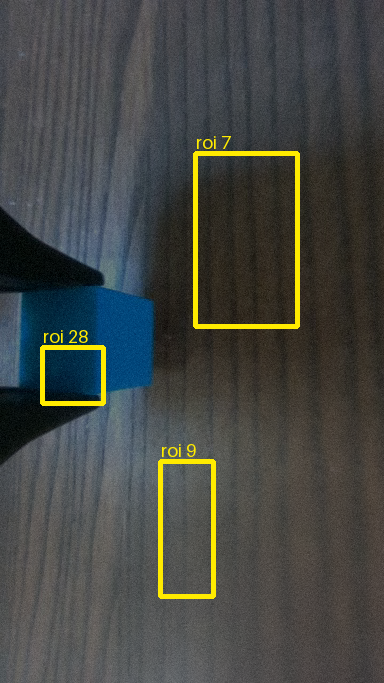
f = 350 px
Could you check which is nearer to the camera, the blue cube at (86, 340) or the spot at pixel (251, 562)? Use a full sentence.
Of the blue cube at (86, 340) and the spot at pixel (251, 562), nearest the camera position is the blue cube at (86, 340).
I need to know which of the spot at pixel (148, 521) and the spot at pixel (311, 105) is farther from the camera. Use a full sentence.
Of the spot at pixel (148, 521) and the spot at pixel (311, 105), the more distant from the viewpoint is the spot at pixel (148, 521).
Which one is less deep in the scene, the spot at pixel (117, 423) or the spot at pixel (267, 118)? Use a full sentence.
Of the spot at pixel (117, 423) and the spot at pixel (267, 118), the one in front from the camera's view is the spot at pixel (267, 118).
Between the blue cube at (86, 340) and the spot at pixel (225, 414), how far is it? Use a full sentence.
The distance from the spot at pixel (225, 414) to the blue cube at (86, 340) is 4.8 centimetres.
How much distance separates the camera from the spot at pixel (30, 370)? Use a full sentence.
From where the picture was taken, the spot at pixel (30, 370) is about 6.7 centimetres away.
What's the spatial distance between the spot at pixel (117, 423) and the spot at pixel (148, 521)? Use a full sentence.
The spot at pixel (117, 423) and the spot at pixel (148, 521) sit about 3.5 centimetres from each other.
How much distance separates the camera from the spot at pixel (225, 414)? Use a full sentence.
In this image, the depth of the spot at pixel (225, 414) is roughly 10.7 centimetres.
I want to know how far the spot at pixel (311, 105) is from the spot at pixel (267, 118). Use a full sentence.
Between the spot at pixel (311, 105) and the spot at pixel (267, 118), the distance is 1.3 centimetres.
